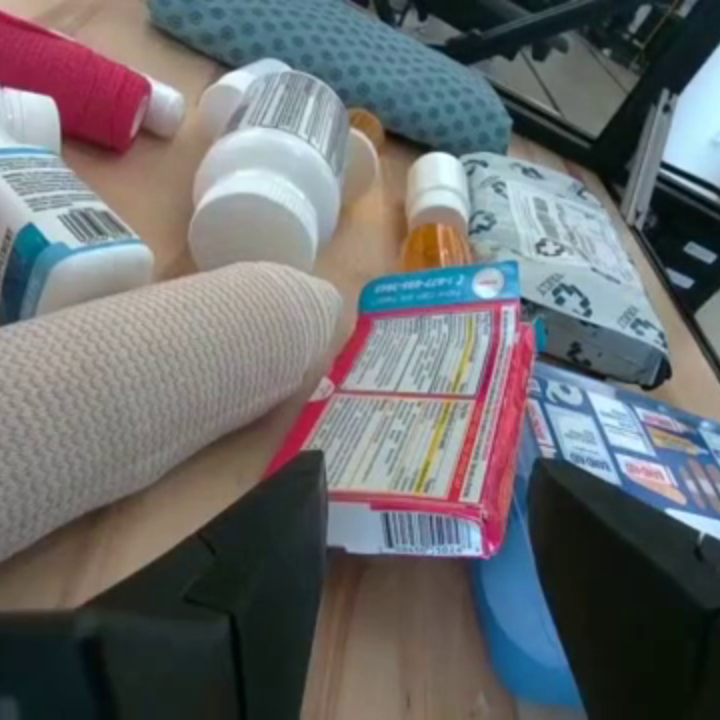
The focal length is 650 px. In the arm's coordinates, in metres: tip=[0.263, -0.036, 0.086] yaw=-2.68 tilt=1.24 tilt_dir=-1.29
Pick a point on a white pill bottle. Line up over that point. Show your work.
White pill bottle: pixel (41, 253)
Where the gripper would land: (229, 709)
Offset right in the picture ≈ -0.090 m
Offset up in the picture ≈ 0.093 m
Picture right, in the arm's axes = (cos(yaw), sin(yaw)) = (cos(-2.68), sin(-2.68)) = (-0.895, -0.445)
Picture up, in the arm's axes = (-sin(yaw), cos(yaw)) = (0.445, -0.895)
Move = offset right × picture right + offset up × picture up = -0.090 × (-0.895, -0.445) + 0.093 × (0.445, -0.895) = (0.122, -0.043) m
Goal = tip + move = (0.263, -0.036) + (0.122, -0.043) = (0.385, -0.079) m
Distance to move = √(0.122² + (-0.043)²) = 0.129 m
Lined up already (within 0.02 m)? 0.129 ≥ 0.02, so no
